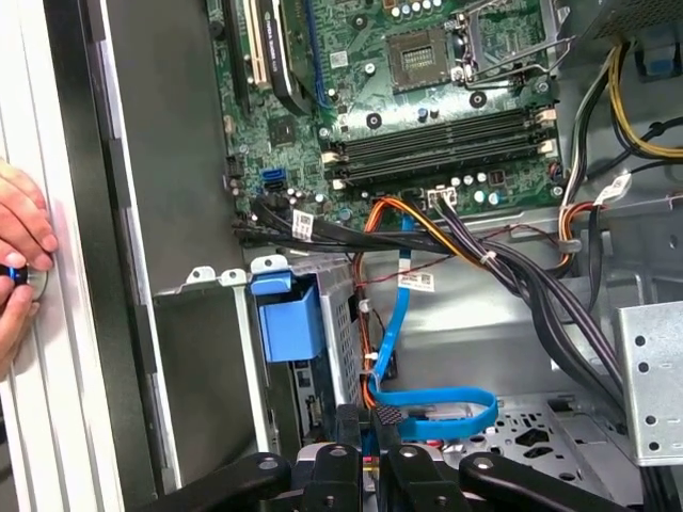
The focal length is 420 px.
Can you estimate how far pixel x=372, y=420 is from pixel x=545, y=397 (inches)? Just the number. 8.9
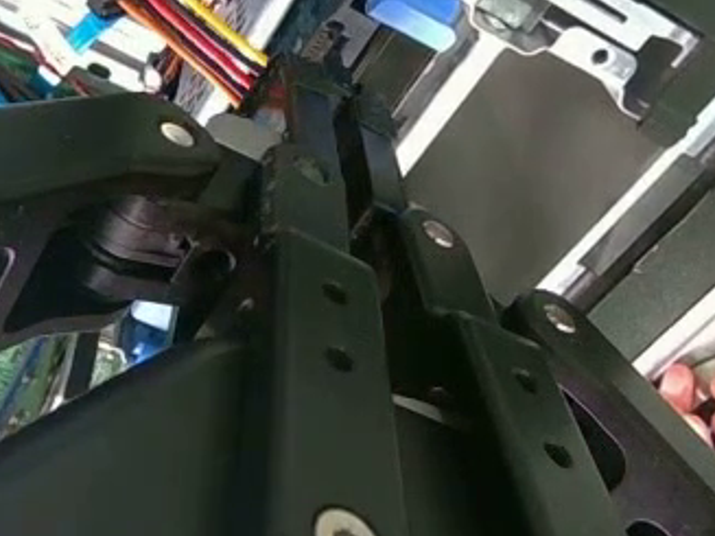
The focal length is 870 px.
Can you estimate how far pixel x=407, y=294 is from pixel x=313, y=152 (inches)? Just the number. 1.1
